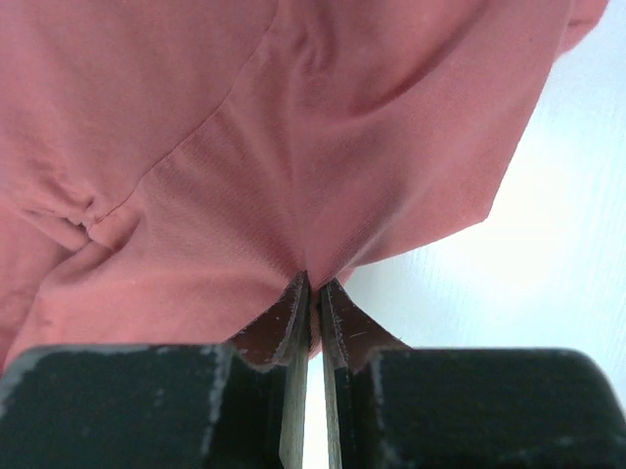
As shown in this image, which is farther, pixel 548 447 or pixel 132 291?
pixel 132 291

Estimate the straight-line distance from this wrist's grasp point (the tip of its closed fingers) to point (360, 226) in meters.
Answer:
0.028

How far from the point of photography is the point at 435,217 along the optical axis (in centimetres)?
16.8

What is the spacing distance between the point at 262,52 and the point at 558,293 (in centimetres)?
17.5

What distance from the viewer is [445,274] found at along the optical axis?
0.188 m

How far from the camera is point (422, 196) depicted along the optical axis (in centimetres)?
16.0

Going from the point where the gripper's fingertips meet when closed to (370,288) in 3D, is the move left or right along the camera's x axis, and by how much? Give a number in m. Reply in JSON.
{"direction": "right", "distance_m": 0.030}

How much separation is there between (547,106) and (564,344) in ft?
0.389

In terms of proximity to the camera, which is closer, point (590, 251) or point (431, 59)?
point (431, 59)

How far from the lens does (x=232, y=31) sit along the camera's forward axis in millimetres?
152

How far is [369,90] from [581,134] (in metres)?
0.094

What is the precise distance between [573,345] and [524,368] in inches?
7.86

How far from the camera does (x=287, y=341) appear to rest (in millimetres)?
81

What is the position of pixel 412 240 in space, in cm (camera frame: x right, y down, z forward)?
(4.4, 0.5, 17.2)

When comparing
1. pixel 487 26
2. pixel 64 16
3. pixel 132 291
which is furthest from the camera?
pixel 132 291

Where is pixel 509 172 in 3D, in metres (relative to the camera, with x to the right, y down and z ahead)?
(0.087, -0.026, 0.169)

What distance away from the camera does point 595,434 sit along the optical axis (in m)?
0.028

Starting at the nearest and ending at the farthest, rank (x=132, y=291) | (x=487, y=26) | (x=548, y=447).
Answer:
1. (x=548, y=447)
2. (x=487, y=26)
3. (x=132, y=291)

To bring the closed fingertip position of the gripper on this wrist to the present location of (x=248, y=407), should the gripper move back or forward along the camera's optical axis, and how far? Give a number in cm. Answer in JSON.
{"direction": "back", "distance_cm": 10.5}

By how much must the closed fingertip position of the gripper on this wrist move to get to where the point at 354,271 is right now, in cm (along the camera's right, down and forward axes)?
(2.2, 0.4, 4.6)

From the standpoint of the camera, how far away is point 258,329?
0.087 meters

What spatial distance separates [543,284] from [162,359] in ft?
0.638

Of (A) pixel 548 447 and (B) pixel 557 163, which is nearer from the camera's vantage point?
(A) pixel 548 447

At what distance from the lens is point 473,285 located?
0.614ft

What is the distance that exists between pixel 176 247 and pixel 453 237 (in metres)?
0.131

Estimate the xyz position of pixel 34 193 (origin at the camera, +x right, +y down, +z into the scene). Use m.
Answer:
(-0.137, -0.018, 0.185)

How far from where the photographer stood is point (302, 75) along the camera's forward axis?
15.1cm
